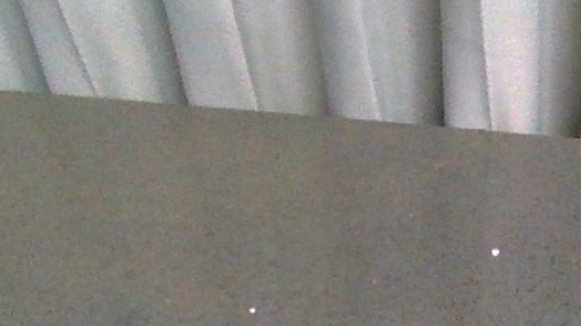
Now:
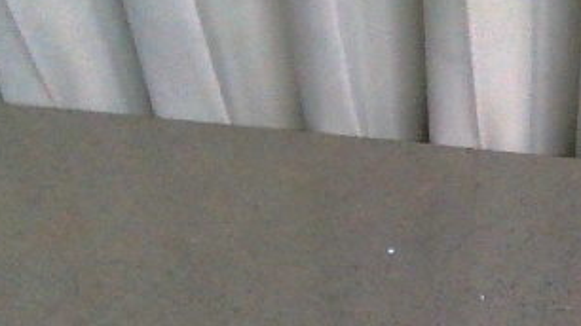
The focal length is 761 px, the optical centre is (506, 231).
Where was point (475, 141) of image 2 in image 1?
[487, 124]
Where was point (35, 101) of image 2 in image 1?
[78, 92]
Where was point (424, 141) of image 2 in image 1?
[440, 124]
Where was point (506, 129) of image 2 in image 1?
[516, 113]
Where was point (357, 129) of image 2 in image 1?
[378, 115]
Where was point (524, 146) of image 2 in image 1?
[533, 129]
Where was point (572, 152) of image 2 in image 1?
[577, 133]
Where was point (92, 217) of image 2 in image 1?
[135, 188]
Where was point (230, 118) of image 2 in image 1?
[260, 106]
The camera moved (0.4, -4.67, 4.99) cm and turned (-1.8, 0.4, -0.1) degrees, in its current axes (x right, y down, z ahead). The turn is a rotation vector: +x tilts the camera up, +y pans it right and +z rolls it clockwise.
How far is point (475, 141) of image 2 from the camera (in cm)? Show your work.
Match in image 1: (487, 124)
Lens distortion: small
With the camera's turn undone = (487, 124) rotated by (1.8, -0.4, 0.1) degrees = (482, 99)
Disparity in y = 99 - 141 = -42 px
Pixels from centre = 99 - 231 = -132 px
Depth = (focal length · move down - pixels from centre · move ahead) / disparity = (761 · (-4.67) - (-132) · 4.99) / (-42) = (-3553.87 - (-658.68)) / (-42) = -2895.19 / (-42) = 68.9 cm
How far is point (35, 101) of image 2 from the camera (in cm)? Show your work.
Match in image 1: (78, 92)
Lens distortion: too large to triangulate
Estimated depth ≈ 75.3 cm
